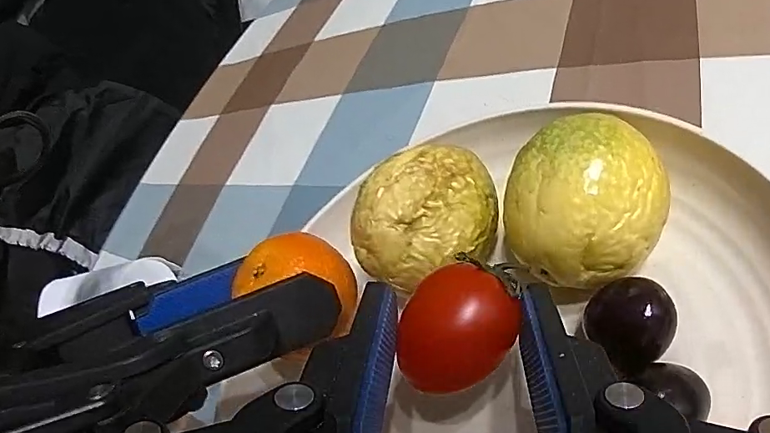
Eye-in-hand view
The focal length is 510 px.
Question: narrower than 5 cm, the red tomato seen at x=457, y=323?
Answer: Yep.

Question: The red tomato seen at x=457, y=323 — depth?
Answer: Around 12.4 cm.

